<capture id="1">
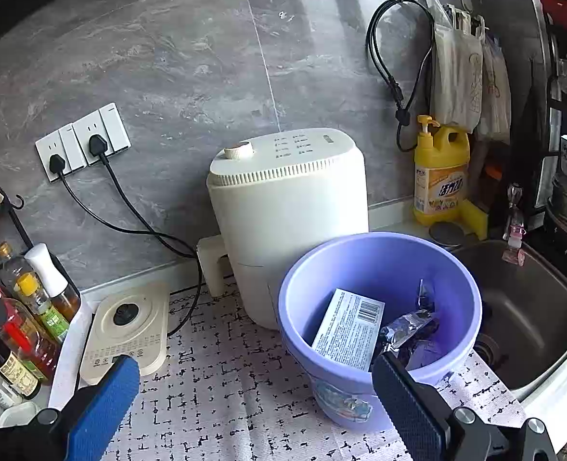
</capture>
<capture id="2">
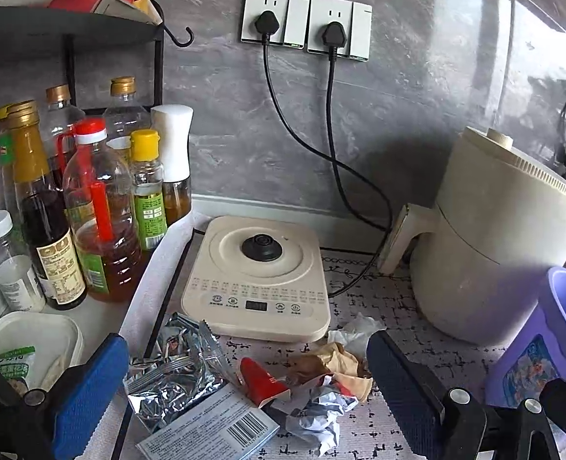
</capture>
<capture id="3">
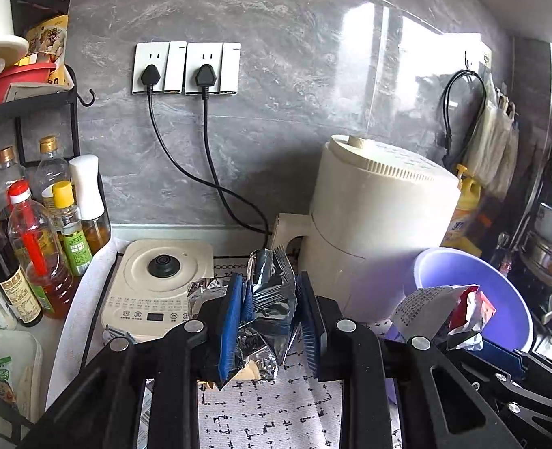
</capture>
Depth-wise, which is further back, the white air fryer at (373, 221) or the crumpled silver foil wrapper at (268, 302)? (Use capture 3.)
The white air fryer is deeper.
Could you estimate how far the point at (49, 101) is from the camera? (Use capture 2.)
It's roughly 271 mm from the lens.
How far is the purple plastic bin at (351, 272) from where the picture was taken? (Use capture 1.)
The camera is 349 mm from the purple plastic bin at (351, 272).
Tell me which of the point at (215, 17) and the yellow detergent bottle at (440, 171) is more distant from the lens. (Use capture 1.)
My answer is the yellow detergent bottle at (440, 171).
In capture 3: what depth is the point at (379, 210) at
It's about 271 mm away.
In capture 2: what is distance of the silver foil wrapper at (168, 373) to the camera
Looks like 208 mm.
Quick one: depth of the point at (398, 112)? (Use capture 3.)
441 mm from the camera.
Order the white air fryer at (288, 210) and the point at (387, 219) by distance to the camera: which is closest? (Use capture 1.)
The white air fryer at (288, 210) is in front.
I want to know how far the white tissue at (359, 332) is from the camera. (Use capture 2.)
Estimated at 327 mm.
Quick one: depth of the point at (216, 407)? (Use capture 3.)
Close to 231 mm.
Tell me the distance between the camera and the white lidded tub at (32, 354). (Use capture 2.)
The camera is 201 mm from the white lidded tub at (32, 354).
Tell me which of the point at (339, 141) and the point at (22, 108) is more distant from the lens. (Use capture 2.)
It would be the point at (339, 141).
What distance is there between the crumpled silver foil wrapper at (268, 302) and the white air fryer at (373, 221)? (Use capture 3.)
About 210 mm apart.
